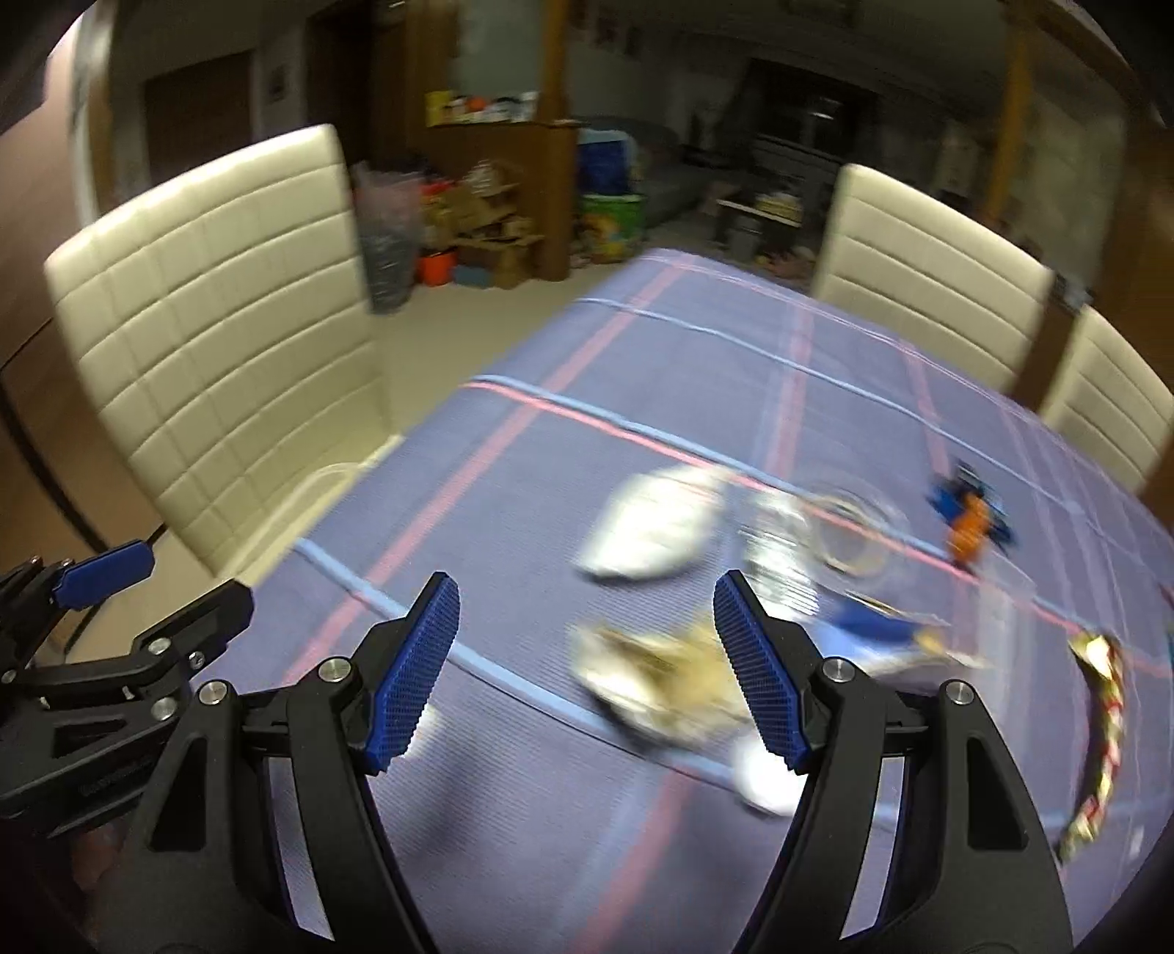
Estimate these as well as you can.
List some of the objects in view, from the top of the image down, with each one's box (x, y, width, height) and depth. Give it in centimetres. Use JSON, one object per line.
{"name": "cardboard box", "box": [503, 216, 30, 22], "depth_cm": 199.7}
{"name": "orange bucket", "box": [418, 252, 38, 34], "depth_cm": 209.2}
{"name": "white round object", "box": [575, 466, 154, 114], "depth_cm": 20.6}
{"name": "crumpled gold wrapper", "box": [572, 611, 178, 138], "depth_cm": 15.2}
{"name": "white round object", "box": [401, 704, 40, 55], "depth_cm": 15.2}
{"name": "white round object", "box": [732, 732, 74, 84], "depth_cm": 14.1}

